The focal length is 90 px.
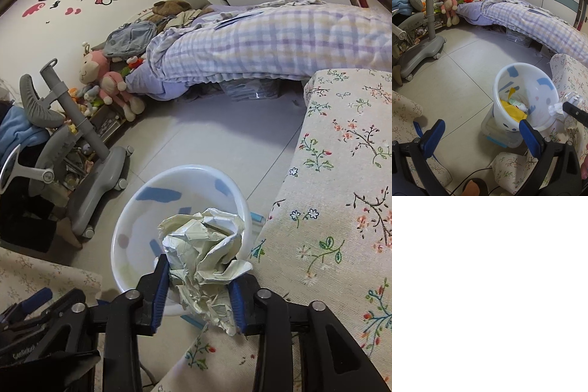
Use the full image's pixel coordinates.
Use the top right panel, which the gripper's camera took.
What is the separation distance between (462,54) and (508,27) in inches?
17.80

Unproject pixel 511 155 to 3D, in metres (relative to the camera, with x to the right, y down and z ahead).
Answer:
(0.077, 0.199, 0.271)

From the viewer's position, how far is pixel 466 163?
0.37 metres

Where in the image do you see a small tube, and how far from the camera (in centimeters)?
[517,104], 34.1 centimeters

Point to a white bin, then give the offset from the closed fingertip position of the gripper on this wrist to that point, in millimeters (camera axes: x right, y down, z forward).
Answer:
(524, 64), offset (112, -125, 109)

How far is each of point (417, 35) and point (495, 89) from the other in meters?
1.44

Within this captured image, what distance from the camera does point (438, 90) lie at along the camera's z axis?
538 millimetres

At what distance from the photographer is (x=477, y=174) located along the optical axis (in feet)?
1.13

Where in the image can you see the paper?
(556, 108)

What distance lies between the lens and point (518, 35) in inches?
29.06

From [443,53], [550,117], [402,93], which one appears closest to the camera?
[550,117]

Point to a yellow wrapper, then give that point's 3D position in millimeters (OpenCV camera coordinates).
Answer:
(509,108), at (68, 37, 312)

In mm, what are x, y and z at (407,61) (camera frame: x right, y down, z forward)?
(-726, -328, 534)

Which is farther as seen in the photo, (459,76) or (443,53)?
(443,53)

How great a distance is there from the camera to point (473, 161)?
0.38m

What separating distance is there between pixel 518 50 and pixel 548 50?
327 millimetres

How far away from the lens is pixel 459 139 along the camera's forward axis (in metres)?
0.42

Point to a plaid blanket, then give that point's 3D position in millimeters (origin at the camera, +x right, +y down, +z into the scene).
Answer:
(545, 27), at (358, -423, 365)

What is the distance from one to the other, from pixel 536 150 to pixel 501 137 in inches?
10.91

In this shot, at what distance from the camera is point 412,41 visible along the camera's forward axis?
2.474 ft

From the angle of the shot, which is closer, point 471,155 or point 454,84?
point 471,155

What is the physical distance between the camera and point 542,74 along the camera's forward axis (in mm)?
239

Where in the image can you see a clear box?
(496, 140)
